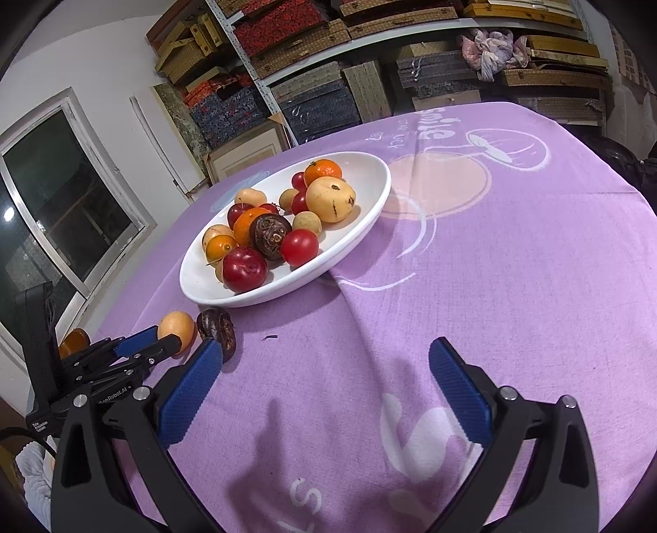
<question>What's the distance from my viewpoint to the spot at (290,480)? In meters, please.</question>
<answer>0.103 m</answer>
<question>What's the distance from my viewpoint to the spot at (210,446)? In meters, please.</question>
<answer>0.133 m</answer>
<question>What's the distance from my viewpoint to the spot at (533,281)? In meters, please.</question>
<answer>0.124 m</answer>
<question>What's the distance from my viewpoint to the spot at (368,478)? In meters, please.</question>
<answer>0.092 m</answer>
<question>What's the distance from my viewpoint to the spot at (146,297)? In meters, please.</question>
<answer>0.364 m</answer>
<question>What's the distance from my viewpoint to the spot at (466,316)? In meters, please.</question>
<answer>0.134 m</answer>
